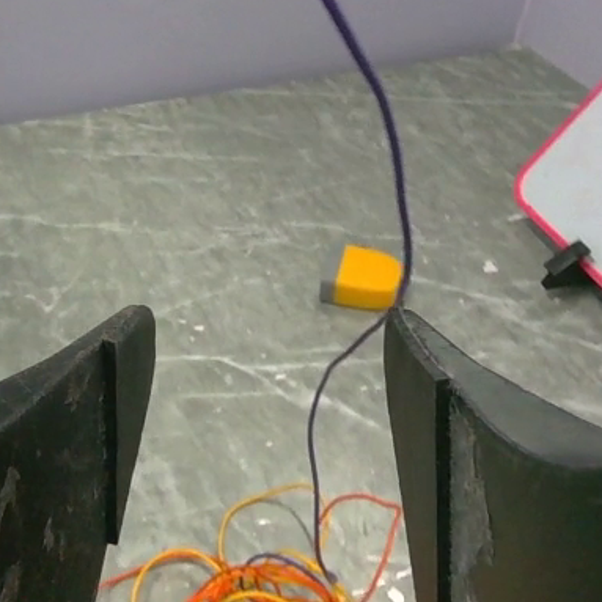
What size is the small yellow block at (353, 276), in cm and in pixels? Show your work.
Actual size ≈ 4.9 cm
Opposite edges: (326, 271), (397, 285)
Size in the image = √((397 - 326)² + (285 - 271)²) = 72 px
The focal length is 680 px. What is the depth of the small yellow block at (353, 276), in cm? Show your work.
Depth = focal length × actual size / size in the image = 680 × 4.9 / 72 = 46.3 cm
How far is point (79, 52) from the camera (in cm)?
65.3
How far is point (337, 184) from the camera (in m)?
0.588
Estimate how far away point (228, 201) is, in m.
0.563
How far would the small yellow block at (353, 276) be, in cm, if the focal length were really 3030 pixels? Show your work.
Depth = focal length × actual size / size in the image = 3030 × 4.9 / 72 = 206.2 cm
